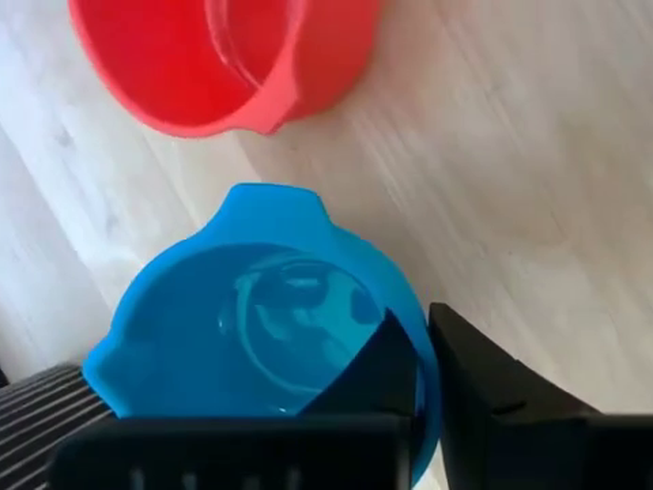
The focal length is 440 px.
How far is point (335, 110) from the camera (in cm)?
15.8
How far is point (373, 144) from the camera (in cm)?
15.6
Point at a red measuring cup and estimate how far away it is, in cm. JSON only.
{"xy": [214, 66], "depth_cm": 15.1}
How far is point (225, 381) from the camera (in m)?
0.119
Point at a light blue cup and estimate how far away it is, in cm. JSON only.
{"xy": [250, 311], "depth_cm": 12.4}
